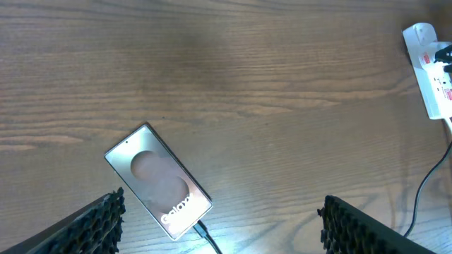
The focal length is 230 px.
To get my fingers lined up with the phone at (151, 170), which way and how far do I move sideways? 114 mm left.
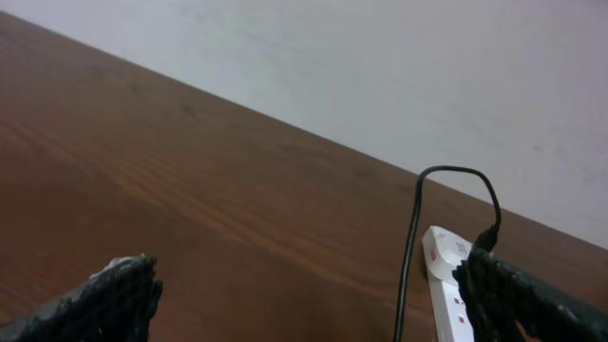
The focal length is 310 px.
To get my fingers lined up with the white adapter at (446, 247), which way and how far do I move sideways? 157 mm right.
